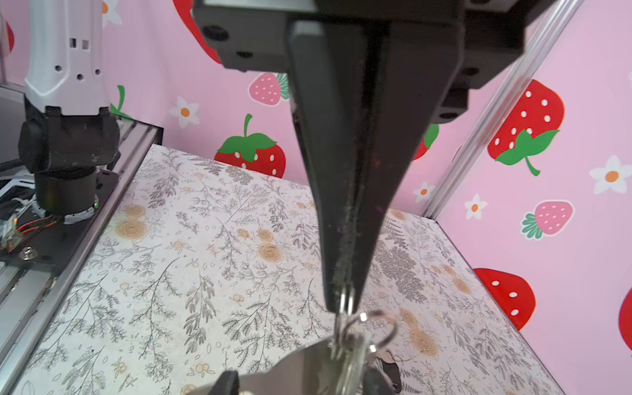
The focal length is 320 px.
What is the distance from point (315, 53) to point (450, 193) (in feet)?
2.861

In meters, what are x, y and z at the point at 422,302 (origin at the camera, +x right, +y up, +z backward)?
(0.185, -0.173, -0.558)

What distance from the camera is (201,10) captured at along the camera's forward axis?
83 mm

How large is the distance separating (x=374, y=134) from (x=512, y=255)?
73.2cm

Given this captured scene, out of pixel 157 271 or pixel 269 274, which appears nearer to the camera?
pixel 157 271

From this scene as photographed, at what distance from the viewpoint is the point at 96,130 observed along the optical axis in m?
0.354

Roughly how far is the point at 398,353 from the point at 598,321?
35.2 cm

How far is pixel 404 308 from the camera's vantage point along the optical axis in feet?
1.724

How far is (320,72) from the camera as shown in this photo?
0.084 metres

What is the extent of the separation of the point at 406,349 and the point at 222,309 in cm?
26.5

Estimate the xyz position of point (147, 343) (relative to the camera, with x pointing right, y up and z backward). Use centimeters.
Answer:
(-17.5, -14.3, -31.6)

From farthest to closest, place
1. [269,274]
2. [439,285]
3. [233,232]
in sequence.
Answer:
1. [439,285]
2. [233,232]
3. [269,274]

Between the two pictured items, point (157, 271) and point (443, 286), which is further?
point (443, 286)

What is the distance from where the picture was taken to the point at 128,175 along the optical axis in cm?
51.7

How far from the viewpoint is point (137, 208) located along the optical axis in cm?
46.8

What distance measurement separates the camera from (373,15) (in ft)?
0.268

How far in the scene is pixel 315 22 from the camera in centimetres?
8.2

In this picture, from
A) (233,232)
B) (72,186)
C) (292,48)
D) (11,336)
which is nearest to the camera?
(292,48)

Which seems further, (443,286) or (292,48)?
(443,286)

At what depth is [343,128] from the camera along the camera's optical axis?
0.087 meters

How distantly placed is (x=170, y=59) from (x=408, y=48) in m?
0.664

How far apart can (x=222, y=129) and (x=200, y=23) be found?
653 millimetres

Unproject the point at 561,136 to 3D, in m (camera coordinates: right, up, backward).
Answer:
(0.483, 0.111, -0.655)
